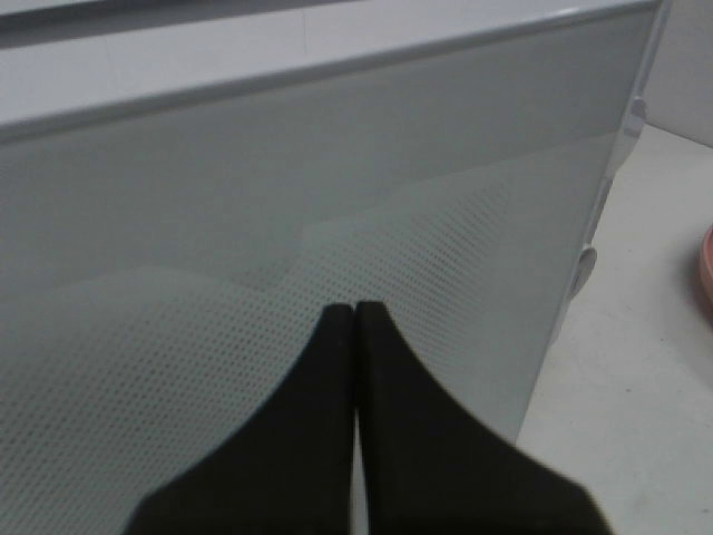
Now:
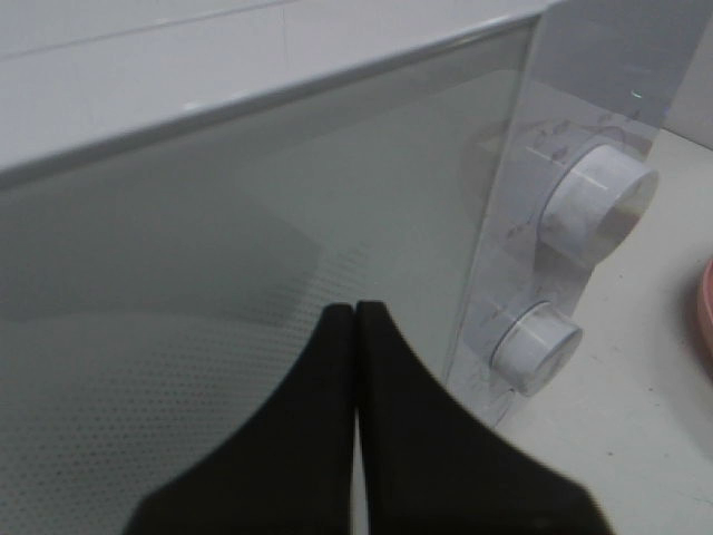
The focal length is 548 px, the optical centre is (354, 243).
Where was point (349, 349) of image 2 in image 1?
on the gripper
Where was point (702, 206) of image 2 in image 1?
[700, 193]
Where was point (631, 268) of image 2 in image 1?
[638, 244]
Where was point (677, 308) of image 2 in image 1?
[682, 275]
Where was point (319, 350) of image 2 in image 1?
on the gripper
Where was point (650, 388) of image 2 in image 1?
[660, 338]
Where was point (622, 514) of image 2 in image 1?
[641, 436]
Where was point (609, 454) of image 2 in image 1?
[627, 389]
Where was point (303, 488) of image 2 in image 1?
on the gripper
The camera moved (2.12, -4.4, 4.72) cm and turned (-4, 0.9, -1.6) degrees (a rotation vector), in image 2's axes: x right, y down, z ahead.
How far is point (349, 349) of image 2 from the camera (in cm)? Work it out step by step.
Match in image 1: it moves with the camera, so can't triangulate
Depth by eye ≈ 9.8 cm
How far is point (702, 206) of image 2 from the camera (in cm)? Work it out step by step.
Match in image 1: (700, 193)
Lens distortion: small
Without the rotation = (700, 193) rotated by (4, -0.9, 1.6) degrees = (693, 164)
Disparity in y = 164 - 206 = -42 px
Pixels from centre = 164 - 243 = -79 px
Depth = (focal length × move down - pixels from centre × move ahead) / disparity = (548 × (-4.4) - (-79) × 4.72) / (-42) = (-2411.2 - (-372.88)) / (-42) = -2038.32 / (-42) = 48.5 cm
